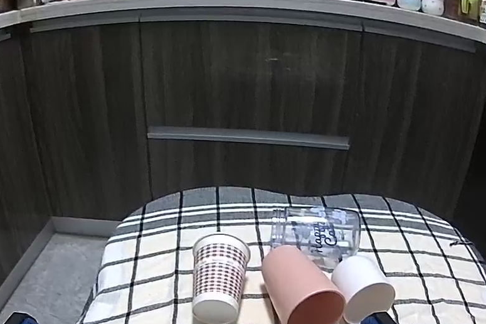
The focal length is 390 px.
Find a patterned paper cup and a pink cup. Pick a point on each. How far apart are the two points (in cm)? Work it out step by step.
Patterned paper cup: pixel (217, 279), depth ≈ 42.0 cm
Pink cup: pixel (301, 293), depth ≈ 38.2 cm
Gap across the image ≈ 8.5 cm
Depth gap = 42.0 − 38.2 = 3.8 cm
Distance = √(gap across the image² + depth gap²) = √(8.5² + 3.8²) = 9.3 cm
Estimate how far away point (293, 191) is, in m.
1.146
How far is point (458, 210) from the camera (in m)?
1.030
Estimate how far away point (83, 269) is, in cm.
123.0
